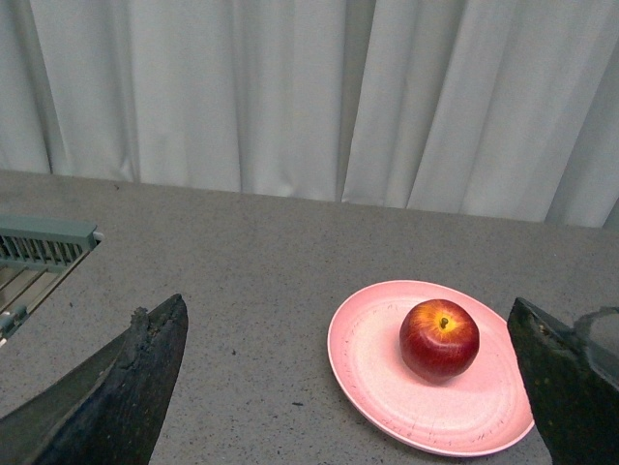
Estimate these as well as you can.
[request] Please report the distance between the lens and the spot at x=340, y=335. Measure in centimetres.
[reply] 44.8
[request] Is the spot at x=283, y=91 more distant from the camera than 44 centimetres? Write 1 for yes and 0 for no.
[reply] 1
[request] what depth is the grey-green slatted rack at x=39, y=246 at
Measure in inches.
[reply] 24.9
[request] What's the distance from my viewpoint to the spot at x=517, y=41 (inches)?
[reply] 23.0
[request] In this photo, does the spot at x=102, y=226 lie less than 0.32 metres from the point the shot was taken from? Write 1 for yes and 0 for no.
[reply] 0
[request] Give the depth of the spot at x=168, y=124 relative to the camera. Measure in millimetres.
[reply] 710
